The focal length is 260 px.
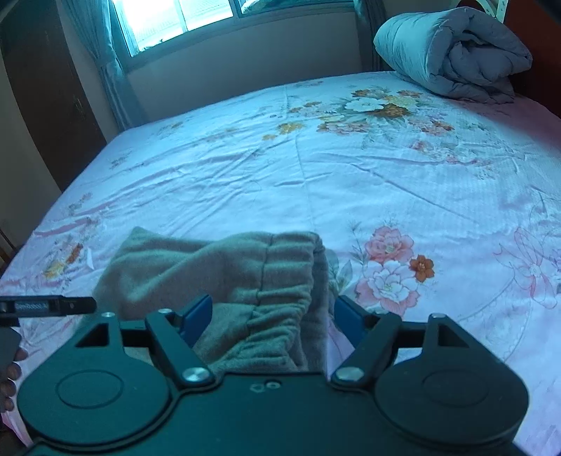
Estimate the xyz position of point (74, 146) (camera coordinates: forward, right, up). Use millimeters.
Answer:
(1612, -1707, 780)

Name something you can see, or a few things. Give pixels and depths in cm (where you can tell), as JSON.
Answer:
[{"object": "rolled grey quilt", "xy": [452, 52], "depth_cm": 49.1}, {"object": "dark wooden wardrobe", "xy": [46, 94]}, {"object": "pants", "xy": [217, 270]}]

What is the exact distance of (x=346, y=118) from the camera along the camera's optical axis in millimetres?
584

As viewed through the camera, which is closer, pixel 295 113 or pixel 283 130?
pixel 283 130

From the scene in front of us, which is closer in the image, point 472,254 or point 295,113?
point 472,254

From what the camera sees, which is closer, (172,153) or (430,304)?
(430,304)

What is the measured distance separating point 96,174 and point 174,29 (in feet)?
4.24

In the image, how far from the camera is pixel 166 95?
1467mm

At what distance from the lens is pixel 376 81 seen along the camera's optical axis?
87.4 cm

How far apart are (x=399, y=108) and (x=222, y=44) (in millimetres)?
1300

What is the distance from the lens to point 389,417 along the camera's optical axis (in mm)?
41

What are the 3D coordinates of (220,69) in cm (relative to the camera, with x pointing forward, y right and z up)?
(138.7, -35.3, 107.7)

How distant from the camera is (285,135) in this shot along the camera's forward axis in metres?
0.58

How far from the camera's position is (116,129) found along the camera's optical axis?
159.8 centimetres

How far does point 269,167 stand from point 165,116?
150.5cm

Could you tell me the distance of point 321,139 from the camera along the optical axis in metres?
0.51

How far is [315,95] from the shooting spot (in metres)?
0.82

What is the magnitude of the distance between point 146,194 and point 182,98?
1.31 m
